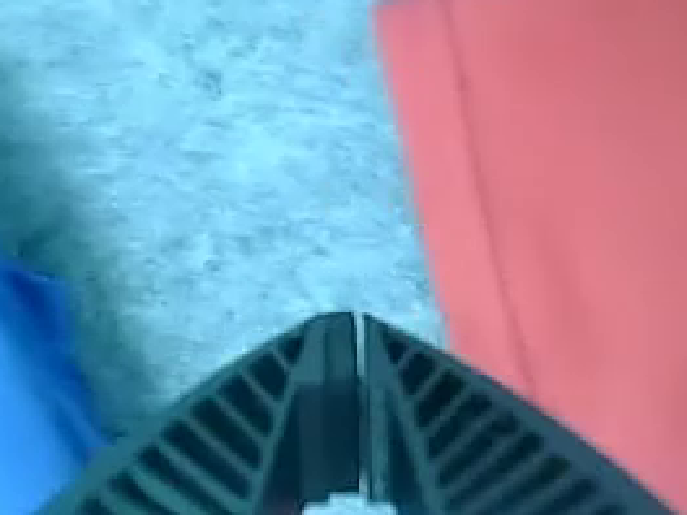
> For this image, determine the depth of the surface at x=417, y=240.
roughly 27.0 cm
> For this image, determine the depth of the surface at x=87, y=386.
roughly 28.2 cm
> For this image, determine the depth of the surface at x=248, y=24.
roughly 27.1 cm
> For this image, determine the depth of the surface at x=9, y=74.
roughly 28.3 cm
